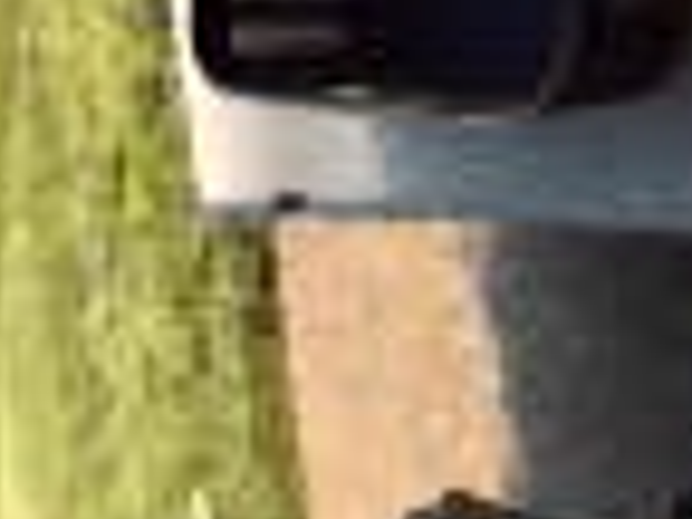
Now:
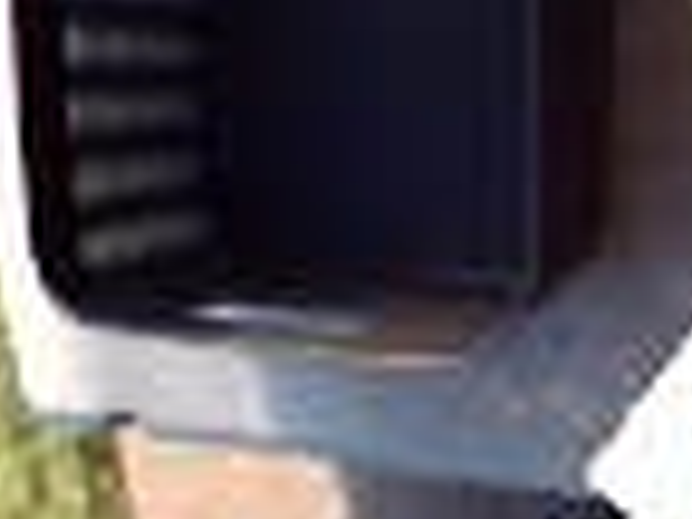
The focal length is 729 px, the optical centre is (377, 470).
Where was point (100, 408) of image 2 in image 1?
[267, 196]
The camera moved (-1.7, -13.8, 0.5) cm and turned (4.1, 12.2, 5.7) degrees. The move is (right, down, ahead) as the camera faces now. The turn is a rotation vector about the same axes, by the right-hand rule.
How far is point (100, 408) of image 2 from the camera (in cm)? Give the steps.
Match in image 1: (267, 196)
Lens distortion: too large to triangulate
Depth ≈ 63.6 cm
